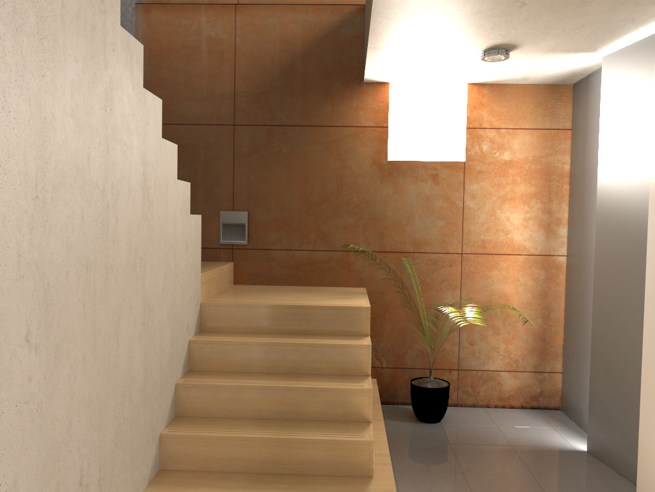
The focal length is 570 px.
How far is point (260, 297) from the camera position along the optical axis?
379 centimetres

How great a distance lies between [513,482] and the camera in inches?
126

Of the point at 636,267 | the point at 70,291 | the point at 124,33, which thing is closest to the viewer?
the point at 70,291

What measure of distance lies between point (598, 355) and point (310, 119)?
104 inches

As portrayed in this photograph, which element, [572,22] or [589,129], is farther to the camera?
[589,129]

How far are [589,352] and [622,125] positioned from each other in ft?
5.15

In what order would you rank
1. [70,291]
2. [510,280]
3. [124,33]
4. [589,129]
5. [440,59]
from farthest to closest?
[510,280] → [589,129] → [440,59] → [124,33] → [70,291]

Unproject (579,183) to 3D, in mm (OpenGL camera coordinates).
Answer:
(1858, 460, -4188)

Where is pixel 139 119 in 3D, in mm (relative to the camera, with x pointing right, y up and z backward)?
(-804, 541, -2431)

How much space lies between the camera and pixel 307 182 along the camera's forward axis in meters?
4.45

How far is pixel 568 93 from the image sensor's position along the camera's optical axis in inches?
171

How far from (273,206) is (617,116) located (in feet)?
8.06

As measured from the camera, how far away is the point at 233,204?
4.48 meters

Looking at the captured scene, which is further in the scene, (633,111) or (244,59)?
(244,59)

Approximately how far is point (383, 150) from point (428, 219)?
64 cm

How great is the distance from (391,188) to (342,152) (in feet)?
1.54

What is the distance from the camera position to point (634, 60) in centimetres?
324

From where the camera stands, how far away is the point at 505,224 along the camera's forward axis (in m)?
4.41

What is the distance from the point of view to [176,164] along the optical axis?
9.70ft

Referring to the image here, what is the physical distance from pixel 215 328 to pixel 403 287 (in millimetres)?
1387

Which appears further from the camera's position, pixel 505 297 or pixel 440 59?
pixel 505 297

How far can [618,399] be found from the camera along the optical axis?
11.0ft

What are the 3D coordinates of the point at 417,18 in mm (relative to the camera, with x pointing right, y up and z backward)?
(477, 1206, -3009)
